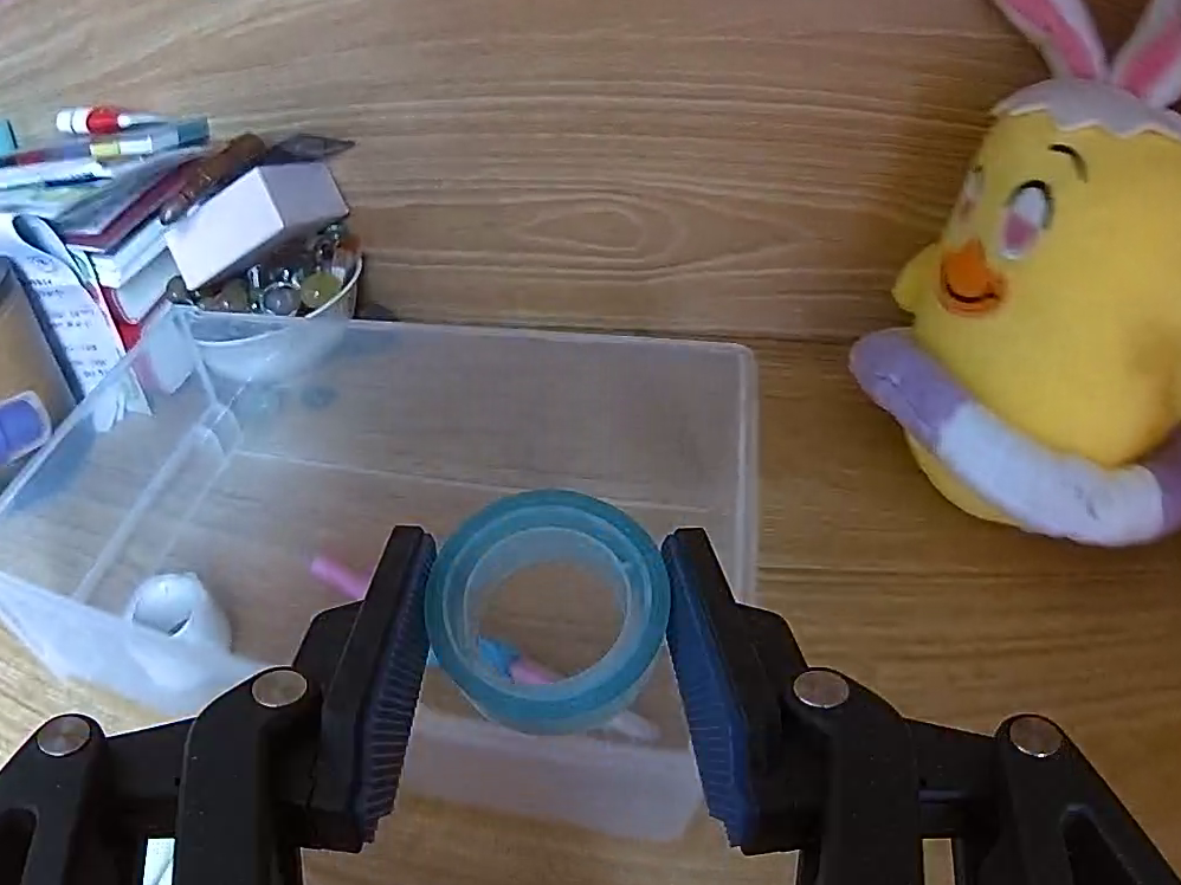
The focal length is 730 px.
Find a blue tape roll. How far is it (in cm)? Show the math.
Position in the image: (512, 534)
Endpoints: (435, 562), (656, 657)
Span in the image = √((656 − 435)² + (657 − 562)²) = 241 px
True span ≈ 3.7 cm
Distance = focal length × true span / span in the image = 730 × 3.7 / 241 = 11.2 cm
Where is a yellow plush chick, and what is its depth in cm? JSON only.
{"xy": [1059, 379], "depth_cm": 19.8}
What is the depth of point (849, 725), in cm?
6.4
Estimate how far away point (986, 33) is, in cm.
26.7
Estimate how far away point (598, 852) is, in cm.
18.8
